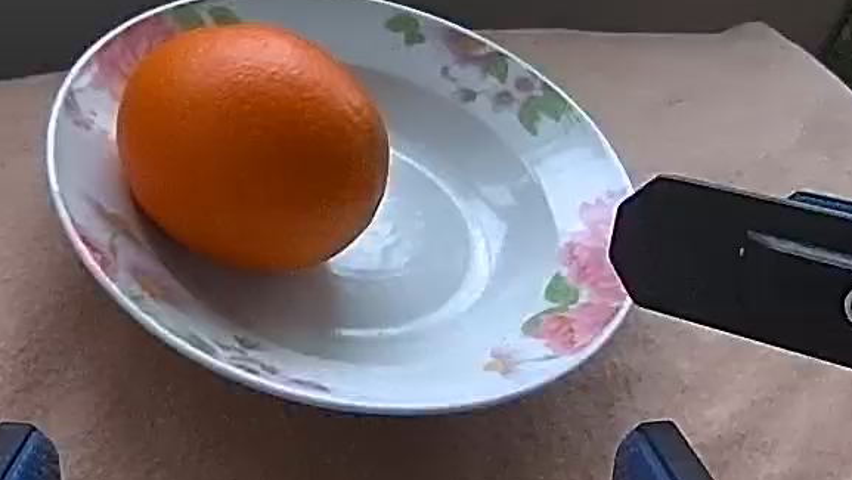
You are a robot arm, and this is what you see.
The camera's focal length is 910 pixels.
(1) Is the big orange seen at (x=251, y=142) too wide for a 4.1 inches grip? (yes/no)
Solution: No
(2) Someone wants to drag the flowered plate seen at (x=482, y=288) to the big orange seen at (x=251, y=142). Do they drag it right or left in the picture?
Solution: Left
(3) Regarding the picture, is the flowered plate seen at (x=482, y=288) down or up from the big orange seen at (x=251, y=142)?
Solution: Down
